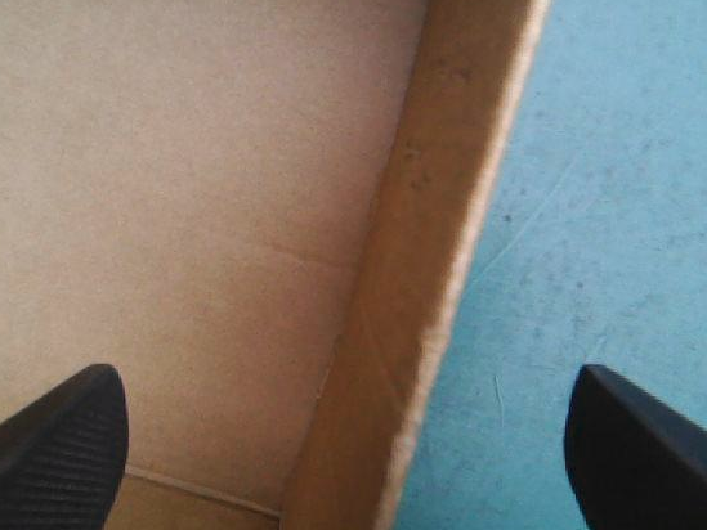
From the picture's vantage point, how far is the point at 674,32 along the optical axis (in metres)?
0.197

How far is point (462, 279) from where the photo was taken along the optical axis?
3.75 inches

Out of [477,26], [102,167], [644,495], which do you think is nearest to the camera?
[644,495]

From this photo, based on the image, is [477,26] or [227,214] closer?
[477,26]

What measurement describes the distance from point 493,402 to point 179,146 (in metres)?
0.129

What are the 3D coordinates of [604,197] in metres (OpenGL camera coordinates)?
(0.079, 0.021, -0.202)

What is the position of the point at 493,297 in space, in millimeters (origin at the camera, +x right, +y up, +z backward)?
(45, -10, -205)

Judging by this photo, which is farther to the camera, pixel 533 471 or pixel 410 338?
pixel 533 471

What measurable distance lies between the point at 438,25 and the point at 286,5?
0.053m

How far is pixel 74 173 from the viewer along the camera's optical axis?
0.198 metres

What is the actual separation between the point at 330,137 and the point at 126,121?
64mm

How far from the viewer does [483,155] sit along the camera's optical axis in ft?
0.308

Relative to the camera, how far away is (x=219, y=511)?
0.206m

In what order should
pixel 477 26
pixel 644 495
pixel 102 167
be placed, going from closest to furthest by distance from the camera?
pixel 644 495, pixel 477 26, pixel 102 167

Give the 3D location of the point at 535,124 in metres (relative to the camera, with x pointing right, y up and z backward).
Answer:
(0.057, 0.044, -0.199)

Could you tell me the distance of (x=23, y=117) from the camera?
196mm

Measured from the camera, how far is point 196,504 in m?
0.206

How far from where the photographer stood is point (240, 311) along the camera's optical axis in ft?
0.669

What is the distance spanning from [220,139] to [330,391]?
8.5 centimetres

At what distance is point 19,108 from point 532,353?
179mm

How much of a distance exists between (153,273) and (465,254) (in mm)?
134

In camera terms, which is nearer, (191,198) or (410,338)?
(410,338)

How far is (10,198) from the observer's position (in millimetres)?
199
